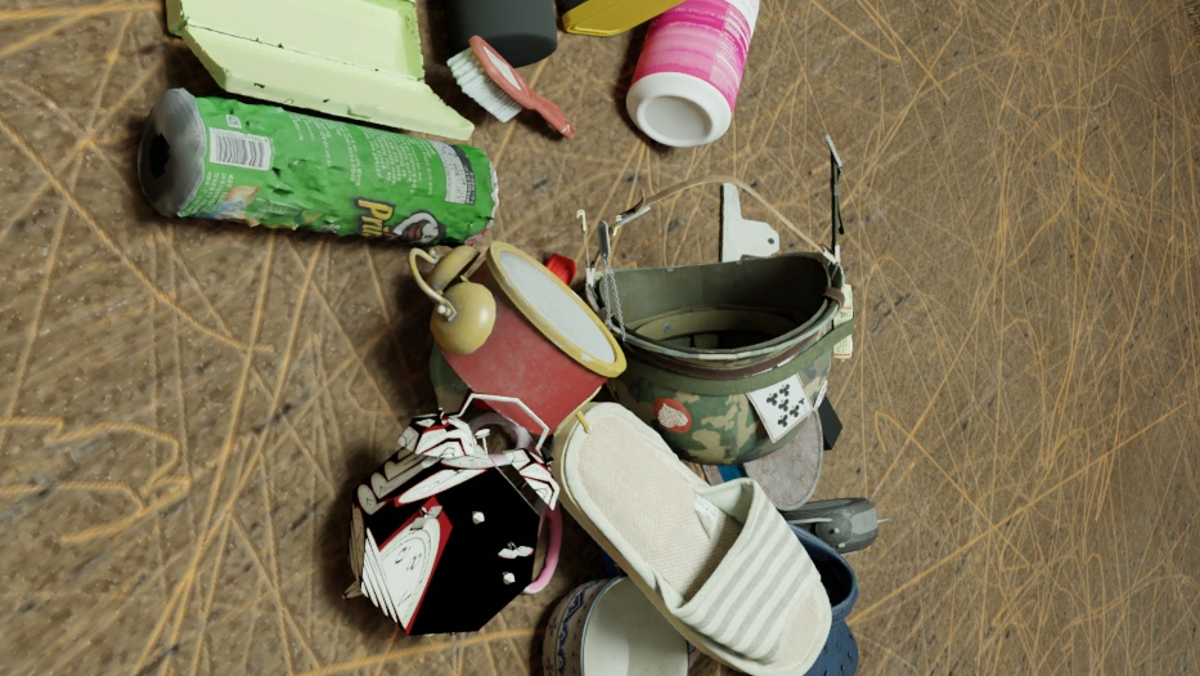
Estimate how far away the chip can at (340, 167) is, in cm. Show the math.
Edges: (138, 149), (497, 190)
True span across the view ≈ 22.1 cm
Apparent span = √((497 − 138)² + (190 − 149)²) = 361 px
Focal length ≈ 1180 px
Distance = focal length × true span / apparent span = 1180 × 22.1 / 361 = 72.2 cm
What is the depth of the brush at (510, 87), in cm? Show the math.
Edges: (469, 42), (572, 138)
True span across the view ≈ 10.3 cm
Apparent span = √((572 − 469)² + (138 − 42)²) = 141 px
Distance = focal length × true span / apparent span = 1180 × 10.3 / 141 = 86.2 cm
